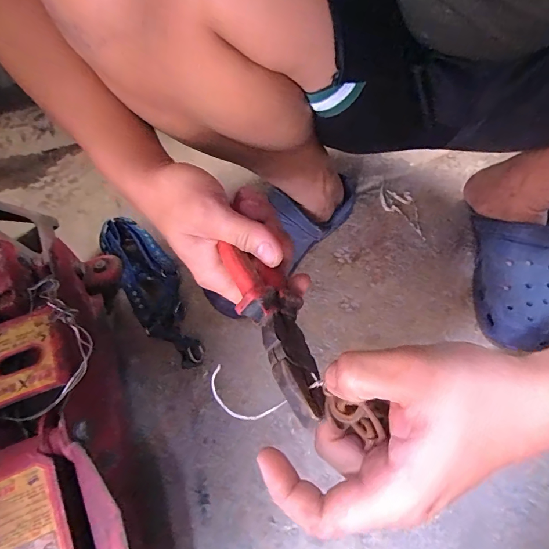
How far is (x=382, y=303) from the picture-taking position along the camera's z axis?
0.514 metres

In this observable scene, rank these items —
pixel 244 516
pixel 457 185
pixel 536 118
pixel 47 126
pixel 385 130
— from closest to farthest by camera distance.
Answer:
1. pixel 536 118
2. pixel 244 516
3. pixel 385 130
4. pixel 457 185
5. pixel 47 126

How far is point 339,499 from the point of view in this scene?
185mm

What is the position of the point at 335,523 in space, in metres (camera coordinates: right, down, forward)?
(0.029, 0.120, 0.179)

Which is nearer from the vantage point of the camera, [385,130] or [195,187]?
[195,187]

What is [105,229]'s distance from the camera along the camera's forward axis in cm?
56.1

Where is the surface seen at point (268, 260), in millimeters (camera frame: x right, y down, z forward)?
(-4, -10, 260)

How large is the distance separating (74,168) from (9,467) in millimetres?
575

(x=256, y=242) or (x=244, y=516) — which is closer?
(x=256, y=242)

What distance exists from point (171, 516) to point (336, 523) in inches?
11.68

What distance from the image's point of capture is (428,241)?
22.11 inches

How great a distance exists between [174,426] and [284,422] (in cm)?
13.1

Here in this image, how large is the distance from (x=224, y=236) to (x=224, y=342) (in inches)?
10.86

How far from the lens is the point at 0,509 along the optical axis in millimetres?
291

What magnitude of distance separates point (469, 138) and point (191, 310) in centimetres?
40.9

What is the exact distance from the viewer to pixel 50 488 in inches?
11.62

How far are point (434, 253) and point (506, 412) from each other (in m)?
0.402

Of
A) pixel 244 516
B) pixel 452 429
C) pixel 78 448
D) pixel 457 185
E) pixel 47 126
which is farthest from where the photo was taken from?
pixel 47 126

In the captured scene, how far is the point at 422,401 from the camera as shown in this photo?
17.9cm

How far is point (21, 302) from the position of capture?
1.318 ft

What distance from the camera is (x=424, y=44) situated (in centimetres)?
32.1

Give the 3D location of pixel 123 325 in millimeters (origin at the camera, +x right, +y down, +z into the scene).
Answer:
(-210, 71, 517)

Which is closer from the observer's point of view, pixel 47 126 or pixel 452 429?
pixel 452 429
